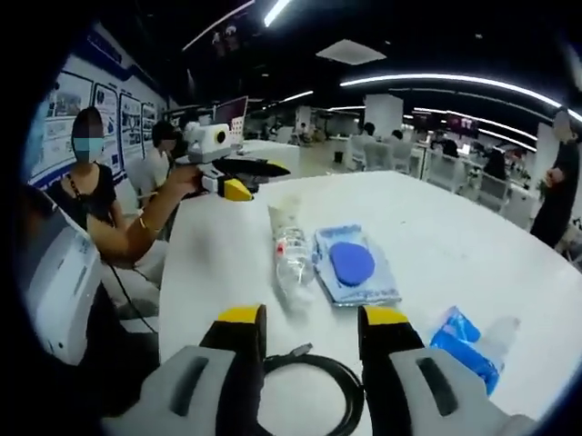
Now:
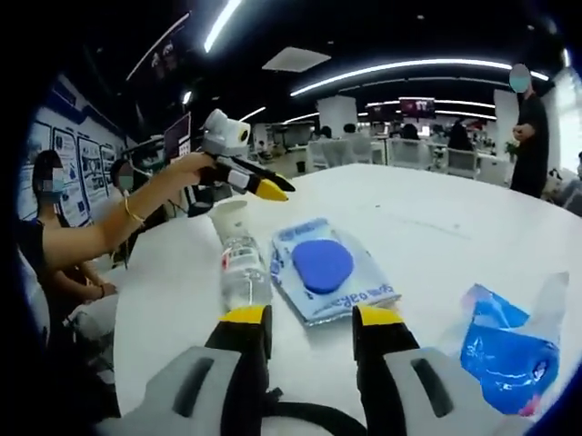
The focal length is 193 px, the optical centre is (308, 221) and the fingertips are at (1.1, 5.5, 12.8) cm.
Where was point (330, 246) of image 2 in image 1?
[359, 250]
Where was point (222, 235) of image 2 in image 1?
[274, 223]
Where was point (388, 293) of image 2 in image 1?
[394, 296]
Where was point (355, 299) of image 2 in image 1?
[371, 294]
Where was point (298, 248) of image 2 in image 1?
[335, 246]
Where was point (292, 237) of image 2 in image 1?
[331, 236]
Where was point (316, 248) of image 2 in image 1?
[349, 249]
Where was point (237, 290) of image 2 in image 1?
[291, 273]
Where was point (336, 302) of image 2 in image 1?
[357, 293]
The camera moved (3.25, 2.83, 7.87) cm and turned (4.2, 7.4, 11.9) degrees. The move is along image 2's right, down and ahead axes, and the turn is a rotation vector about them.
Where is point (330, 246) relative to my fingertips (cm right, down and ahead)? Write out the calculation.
Same point in image 1: (359, 250)
Lens distortion: too large to triangulate
Estimated depth ≈ 28.6 cm
Right of the camera = (x - centre x) × depth / focal length = (330 - 308) × 28.6 / 193 = 3.3 cm
Down from the camera = (y - centre y) × depth / focal length = (246 - 221) × 28.6 / 193 = 3.7 cm
Offset = (right, down, depth) - fingertips = (3.3, 3.7, 28.6) - (1.1, 5.5, 12.8) = (2.2, -1.8, 15.8) cm
Between the fingers? no
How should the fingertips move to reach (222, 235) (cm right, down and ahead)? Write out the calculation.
Same point in image 1: (274, 223)
Lens distortion: too large to triangulate
Estimated depth ≈ 29.3 cm
Right of the camera ≈ -14.1 cm
Down from the camera ≈ 2.4 cm
Offset = (right, down, depth) - fingertips = (-14.1, 2.4, 29.3) - (1.1, 5.5, 12.8) = (-15.2, -3.1, 16.5) cm
Between the fingers? no
